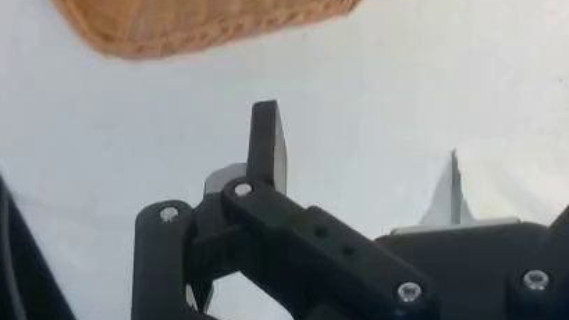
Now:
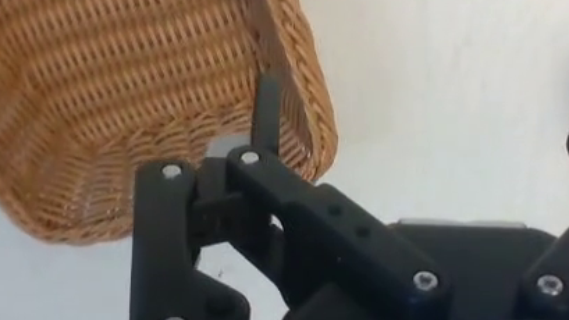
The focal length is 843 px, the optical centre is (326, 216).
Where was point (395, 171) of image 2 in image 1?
[437, 14]
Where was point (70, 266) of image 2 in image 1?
[124, 97]
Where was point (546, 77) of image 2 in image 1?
out of view
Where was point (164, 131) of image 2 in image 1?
out of view
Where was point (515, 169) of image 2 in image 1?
[555, 18]
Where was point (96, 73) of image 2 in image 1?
out of view
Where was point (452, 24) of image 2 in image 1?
out of view
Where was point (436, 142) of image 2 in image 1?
out of view
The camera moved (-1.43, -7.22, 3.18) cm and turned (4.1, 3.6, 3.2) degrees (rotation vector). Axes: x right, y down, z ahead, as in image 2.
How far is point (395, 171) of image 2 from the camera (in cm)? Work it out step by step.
In image 1: (437, 14)
Lens distortion: small
With the camera's turn undone = (437, 14) rotated by (-4.1, -3.6, -3.2) degrees = (373, 74)
Shift in y = 74 - 171 = -97 px
Pixels from centre = 74 - 216 = -142 px
Depth = (focal length · move down - pixels from centre · move ahead) / shift = (843 · (-7.22) - (-142) · 3.18) / (-97) = (-6086.46 - (-451.56)) / (-97) = -5634.9 / (-97) = 58.1 cm
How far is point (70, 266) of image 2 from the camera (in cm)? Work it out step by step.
In image 1: (124, 97)
Lens distortion: small
With the camera's turn undone = (124, 97) rotated by (-4.1, -3.6, -3.2) degrees = (64, 169)
Shift in y = 169 - 266 = -97 px
Pixels from centre = 169 - 216 = -47 px
Depth = (focal length · move down - pixels from centre · move ahead) / shift = (843 · (-7.22) - (-47) · 3.18) / (-97) = (-6086.46 - (-149.46)) / (-97) = -5937 / (-97) = 61.2 cm
